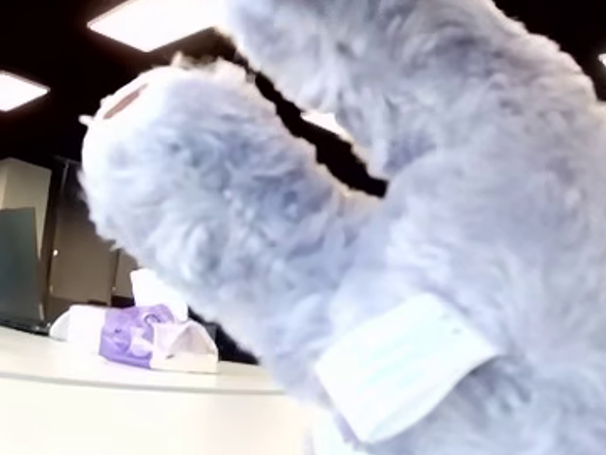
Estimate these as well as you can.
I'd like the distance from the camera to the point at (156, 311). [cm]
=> 71.5
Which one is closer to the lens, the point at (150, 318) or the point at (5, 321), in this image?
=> point at (150, 318)
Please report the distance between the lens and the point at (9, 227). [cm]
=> 127.9
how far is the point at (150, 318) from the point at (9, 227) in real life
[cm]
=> 72.0
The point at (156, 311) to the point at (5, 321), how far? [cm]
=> 73.3
